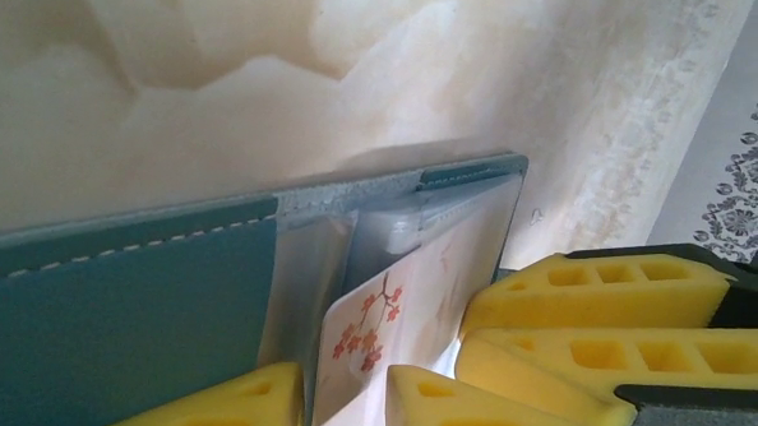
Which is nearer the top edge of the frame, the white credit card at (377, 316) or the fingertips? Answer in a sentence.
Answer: The white credit card at (377, 316) is nearer the top of the frame than the fingertips.
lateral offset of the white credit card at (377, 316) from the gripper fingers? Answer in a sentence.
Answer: Measured sideways from the fingers, the position of the white credit card at (377, 316) is 6 millimeters right.
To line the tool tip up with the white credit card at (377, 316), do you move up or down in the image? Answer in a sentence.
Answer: To be aimed dead at the white credit card at (377, 316), I should move in my camera view up.
